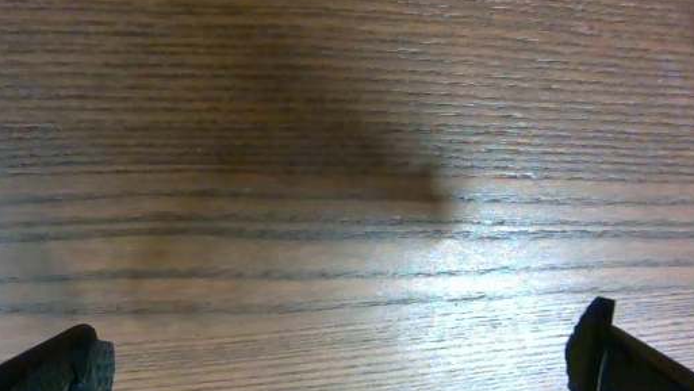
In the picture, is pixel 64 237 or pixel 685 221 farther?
pixel 685 221

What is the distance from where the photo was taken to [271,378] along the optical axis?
0.121m

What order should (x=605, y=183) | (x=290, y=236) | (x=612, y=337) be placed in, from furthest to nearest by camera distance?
(x=605, y=183) > (x=290, y=236) > (x=612, y=337)

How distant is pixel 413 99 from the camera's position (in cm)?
10.3

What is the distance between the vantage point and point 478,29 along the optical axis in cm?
10.1

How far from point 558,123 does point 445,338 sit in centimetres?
6.8

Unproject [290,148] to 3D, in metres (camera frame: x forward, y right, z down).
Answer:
(0.099, -0.013, -0.011)

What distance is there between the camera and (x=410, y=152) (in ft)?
0.353

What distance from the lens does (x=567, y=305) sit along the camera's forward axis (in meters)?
0.140

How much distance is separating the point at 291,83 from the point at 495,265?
77 millimetres

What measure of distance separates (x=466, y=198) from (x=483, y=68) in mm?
33

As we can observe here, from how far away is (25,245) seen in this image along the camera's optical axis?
0.090 metres

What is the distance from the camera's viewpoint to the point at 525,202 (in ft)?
0.401

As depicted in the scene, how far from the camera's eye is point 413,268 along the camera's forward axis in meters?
0.120

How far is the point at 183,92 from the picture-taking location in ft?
0.292

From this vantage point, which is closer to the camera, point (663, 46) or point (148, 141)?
point (148, 141)

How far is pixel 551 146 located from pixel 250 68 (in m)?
0.079

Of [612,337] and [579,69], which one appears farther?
[579,69]

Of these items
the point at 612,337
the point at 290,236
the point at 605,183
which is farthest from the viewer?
the point at 605,183

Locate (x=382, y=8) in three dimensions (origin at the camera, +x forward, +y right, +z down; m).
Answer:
(0.094, 0.007, -0.040)

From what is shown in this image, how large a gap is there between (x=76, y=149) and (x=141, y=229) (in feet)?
0.071

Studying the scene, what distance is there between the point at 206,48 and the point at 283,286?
60 mm

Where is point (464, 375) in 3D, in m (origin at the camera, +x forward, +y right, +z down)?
(0.140, 0.037, 0.056)
